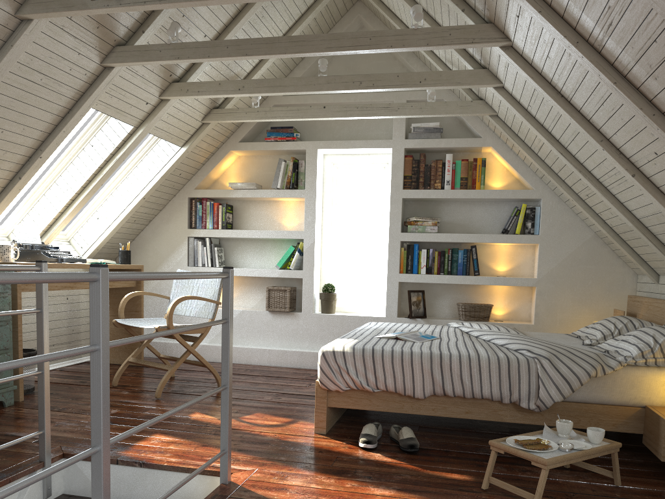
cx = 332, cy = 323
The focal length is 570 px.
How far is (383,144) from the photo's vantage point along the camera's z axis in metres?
4.46

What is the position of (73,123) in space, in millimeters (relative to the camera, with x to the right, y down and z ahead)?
(-1457, -1129, 3216)

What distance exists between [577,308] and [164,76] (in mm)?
3269

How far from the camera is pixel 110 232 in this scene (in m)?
4.53

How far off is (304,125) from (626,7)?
338 centimetres

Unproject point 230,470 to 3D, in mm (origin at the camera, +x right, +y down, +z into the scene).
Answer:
(-392, 566, 2202)

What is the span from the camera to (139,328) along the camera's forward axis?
4544 millimetres

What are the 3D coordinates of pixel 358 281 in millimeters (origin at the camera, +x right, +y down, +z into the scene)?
(229, -372, 4969)

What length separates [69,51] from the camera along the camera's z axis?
2.84 m

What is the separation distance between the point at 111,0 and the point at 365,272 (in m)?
2.99

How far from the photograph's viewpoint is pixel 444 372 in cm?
265

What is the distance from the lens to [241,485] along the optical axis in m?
2.17

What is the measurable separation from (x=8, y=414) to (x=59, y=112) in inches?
65.5

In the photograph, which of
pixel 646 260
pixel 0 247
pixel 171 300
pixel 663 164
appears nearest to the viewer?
pixel 663 164

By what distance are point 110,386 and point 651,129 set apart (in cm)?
334

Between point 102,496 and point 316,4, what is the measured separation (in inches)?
148

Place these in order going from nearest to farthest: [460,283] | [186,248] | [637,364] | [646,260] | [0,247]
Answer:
[637,364]
[0,247]
[646,260]
[460,283]
[186,248]

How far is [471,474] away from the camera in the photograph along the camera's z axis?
237 cm

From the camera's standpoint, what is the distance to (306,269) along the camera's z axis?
469 cm

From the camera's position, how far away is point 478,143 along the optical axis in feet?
14.1

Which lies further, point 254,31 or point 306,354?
point 306,354

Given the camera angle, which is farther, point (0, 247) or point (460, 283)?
point (460, 283)

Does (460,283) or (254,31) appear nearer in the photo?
(254,31)
